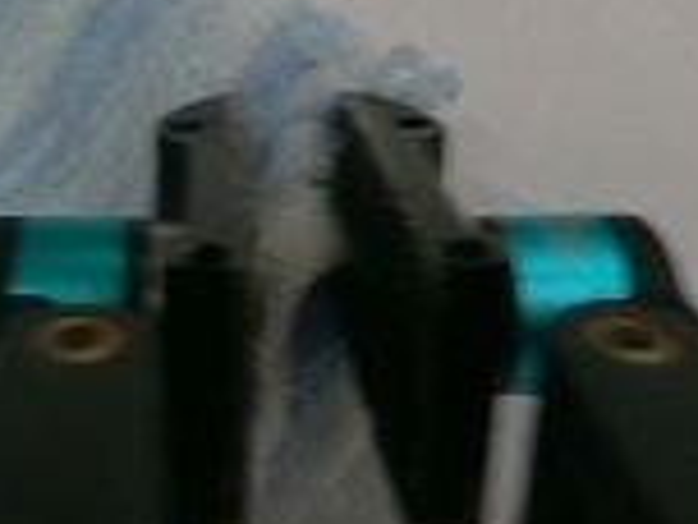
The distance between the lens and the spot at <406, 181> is 8.3 cm.
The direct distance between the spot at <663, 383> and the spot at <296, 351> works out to 3.6 cm.
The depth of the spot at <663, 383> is 6.7 cm.
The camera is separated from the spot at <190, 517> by 7.7 cm.
